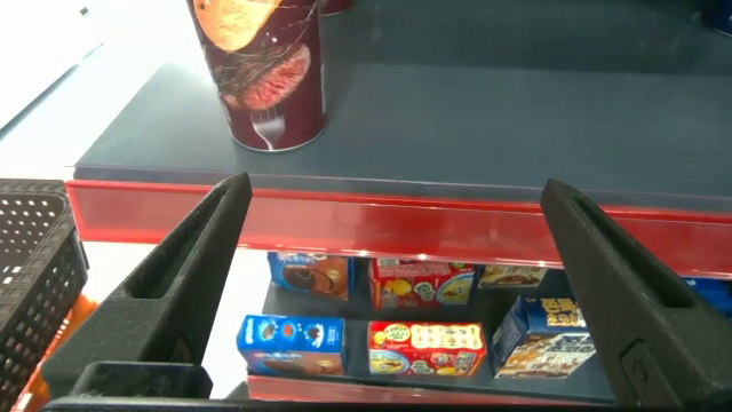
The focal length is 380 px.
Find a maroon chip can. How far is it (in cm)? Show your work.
Position in the image: (263, 69)
Opposite edges: (212, 76), (321, 72)
Size in pixels = √((321 - 212)² + (76 - 72)²) = 109 px
Actual size ≈ 5.7 cm
Distance = focal length · actual size / size in pixels = 380 · 5.7 / 109 = 19.9 cm
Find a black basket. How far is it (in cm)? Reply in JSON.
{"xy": [33, 275], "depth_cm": 23.2}
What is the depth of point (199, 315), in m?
0.089
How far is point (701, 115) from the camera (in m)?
0.252
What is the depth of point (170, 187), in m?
0.210
